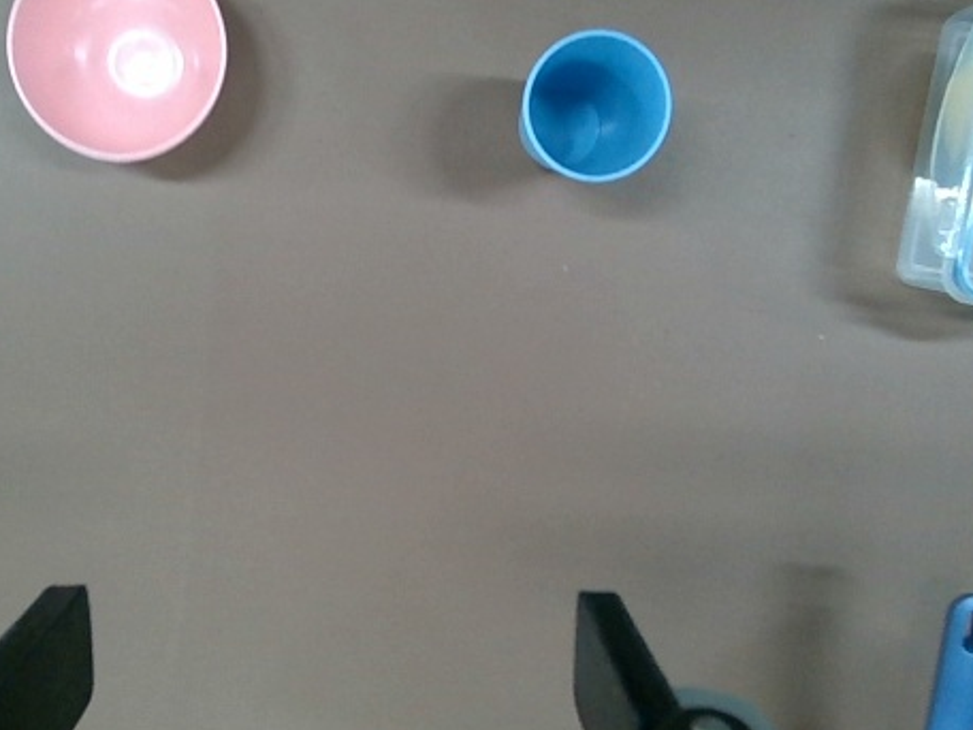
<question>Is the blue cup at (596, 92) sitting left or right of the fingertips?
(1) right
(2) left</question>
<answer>1</answer>
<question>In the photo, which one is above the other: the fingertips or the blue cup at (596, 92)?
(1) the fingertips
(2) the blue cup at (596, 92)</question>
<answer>2</answer>
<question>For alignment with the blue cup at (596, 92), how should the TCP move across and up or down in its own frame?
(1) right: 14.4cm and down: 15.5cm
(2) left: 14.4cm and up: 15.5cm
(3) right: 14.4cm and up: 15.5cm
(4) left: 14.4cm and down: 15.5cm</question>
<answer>3</answer>
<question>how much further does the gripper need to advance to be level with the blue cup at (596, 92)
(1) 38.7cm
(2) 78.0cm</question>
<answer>1</answer>
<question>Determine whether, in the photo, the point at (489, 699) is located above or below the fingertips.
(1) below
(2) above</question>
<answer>1</answer>
